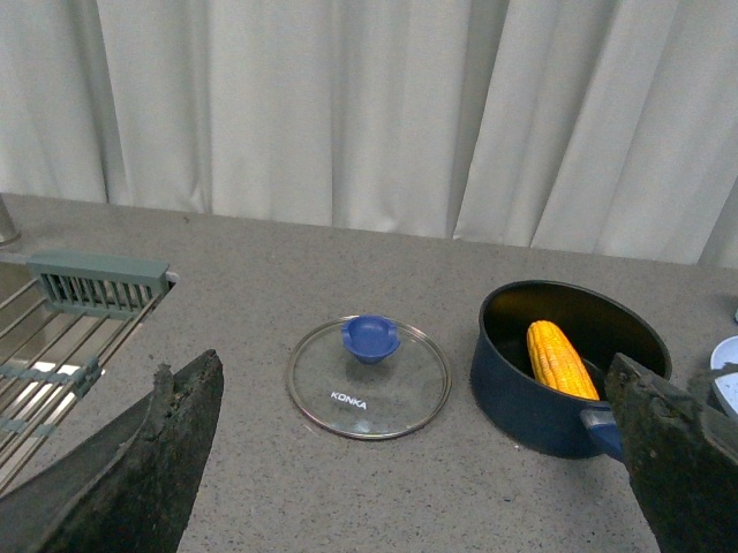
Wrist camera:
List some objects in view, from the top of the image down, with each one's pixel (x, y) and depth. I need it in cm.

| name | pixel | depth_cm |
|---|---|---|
| white curtain | [607, 127] | 60.8 |
| metal dish rack | [60, 328] | 61.3 |
| yellow corn cob | [556, 363] | 42.6 |
| white bowl | [725, 388] | 47.6 |
| glass pot lid | [346, 392] | 45.7 |
| dark blue pot | [540, 418] | 38.7 |

